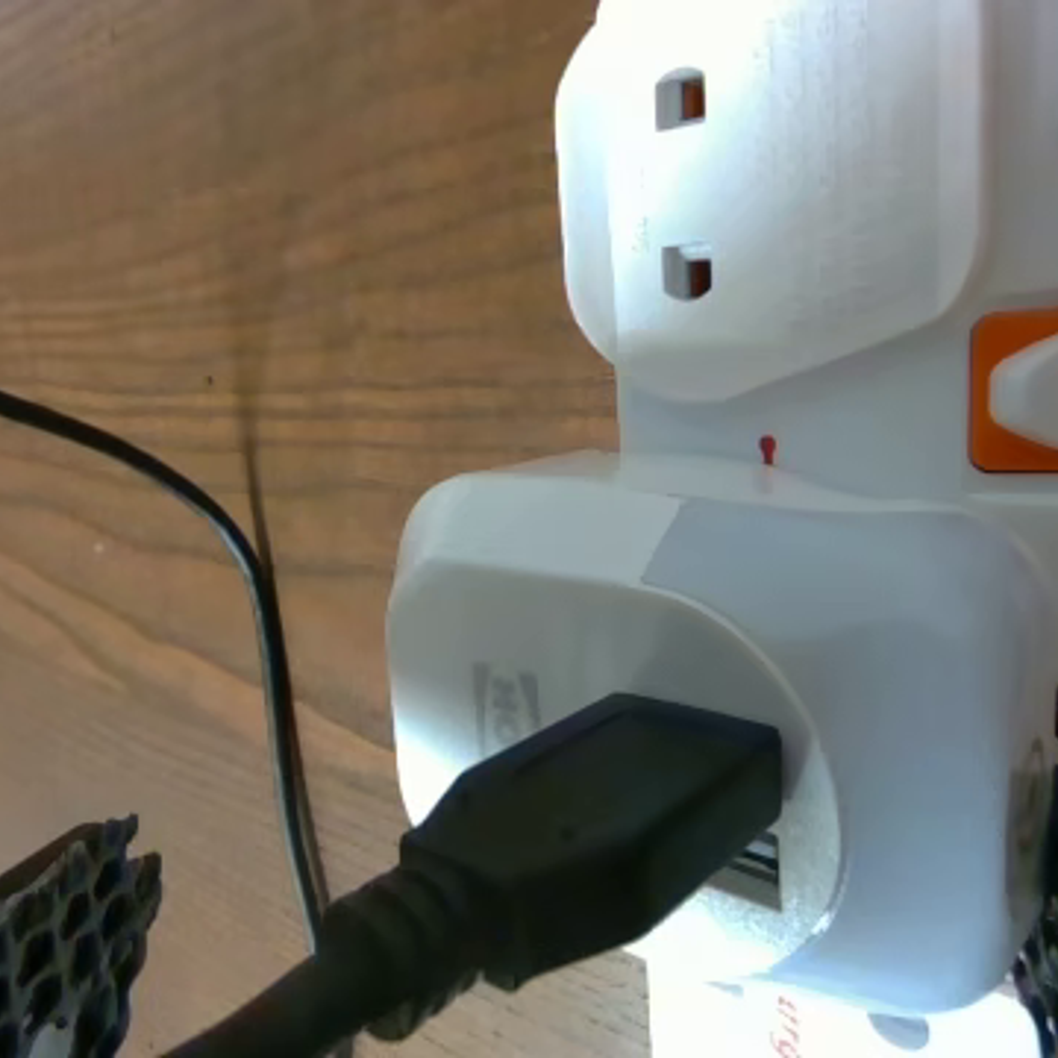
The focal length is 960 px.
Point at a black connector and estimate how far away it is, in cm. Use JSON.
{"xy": [580, 833], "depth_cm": 6.0}
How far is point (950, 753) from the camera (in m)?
0.072
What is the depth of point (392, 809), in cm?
21.0
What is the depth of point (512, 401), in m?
0.165
